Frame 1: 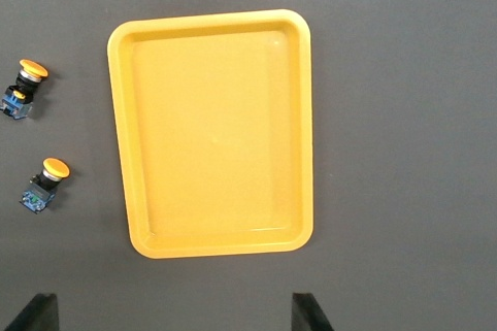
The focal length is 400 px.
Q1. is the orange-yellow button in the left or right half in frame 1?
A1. Left.

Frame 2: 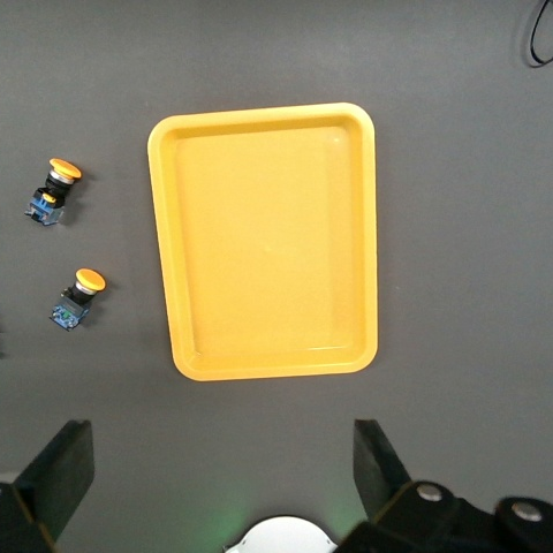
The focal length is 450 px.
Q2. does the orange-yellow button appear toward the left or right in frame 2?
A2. Left.

